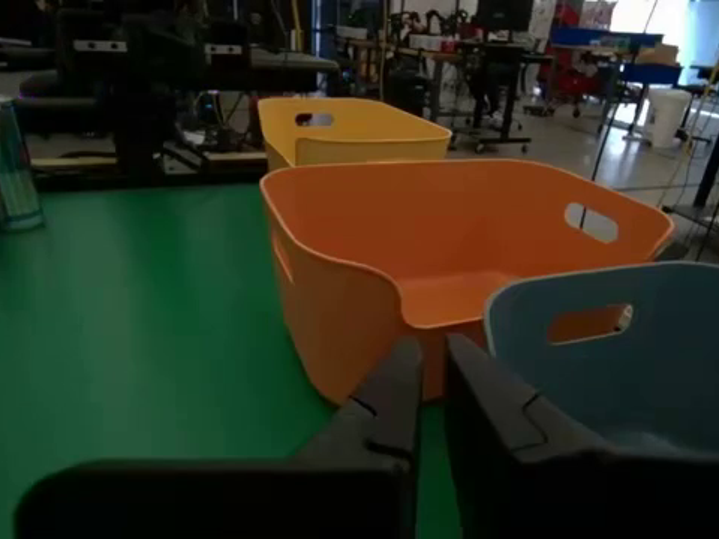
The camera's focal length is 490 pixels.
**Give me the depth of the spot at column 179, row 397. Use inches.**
12.4

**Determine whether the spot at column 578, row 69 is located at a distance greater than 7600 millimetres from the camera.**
No.

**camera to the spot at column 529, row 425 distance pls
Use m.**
0.064

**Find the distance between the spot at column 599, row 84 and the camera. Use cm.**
396.6

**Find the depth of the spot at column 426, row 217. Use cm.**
44.2

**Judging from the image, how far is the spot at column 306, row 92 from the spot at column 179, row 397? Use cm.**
92.0

